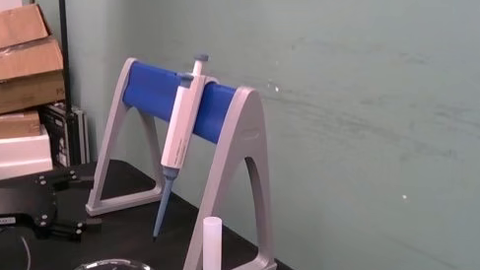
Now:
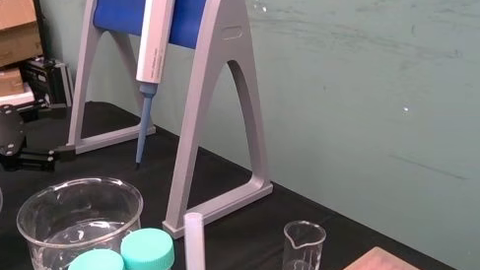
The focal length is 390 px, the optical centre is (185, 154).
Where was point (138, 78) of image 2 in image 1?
[163, 162]
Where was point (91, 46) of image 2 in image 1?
[118, 119]
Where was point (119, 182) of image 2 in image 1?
[147, 268]
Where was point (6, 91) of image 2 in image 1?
[24, 132]
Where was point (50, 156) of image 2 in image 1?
[79, 228]
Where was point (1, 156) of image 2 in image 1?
[35, 225]
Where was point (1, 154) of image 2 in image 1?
[35, 224]
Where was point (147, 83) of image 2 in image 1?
[170, 168]
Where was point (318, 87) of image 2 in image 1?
[323, 165]
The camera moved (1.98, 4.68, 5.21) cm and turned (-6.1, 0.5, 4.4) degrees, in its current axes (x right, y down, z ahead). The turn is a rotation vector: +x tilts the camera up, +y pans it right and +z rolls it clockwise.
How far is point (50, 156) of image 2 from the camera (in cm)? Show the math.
Match in image 1: (79, 228)
Lens distortion: small
Without the rotation = (79, 228) rotated by (6.1, -0.5, -4.4) degrees = (81, 194)
Shift in y = 194 - 156 = 38 px
Pixels from centre = 194 - 154 = 40 px
Depth = (focal length * move down - pixels from centre * move ahead) / shift = (390 * 4.68 - 40 * 5.21) / 38 = (1825.2 - 208.4) / 38 = 1616.8 / 38 = 42.5 cm
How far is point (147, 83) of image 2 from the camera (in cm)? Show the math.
Match in image 1: (170, 168)
Lens distortion: small
Without the rotation = (170, 168) rotated by (6.1, -0.5, -4.4) degrees = (166, 128)
Shift in y = 128 - 83 = 45 px
Pixels from centre = 128 - 154 = -26 px
Depth = (focal length * move down - pixels from centre * move ahead) / shift = (390 * 4.68 - (-26) * 5.21) / 45 = (1825.2 - (-135.46)) / 45 = 1960.66 / 45 = 43.6 cm
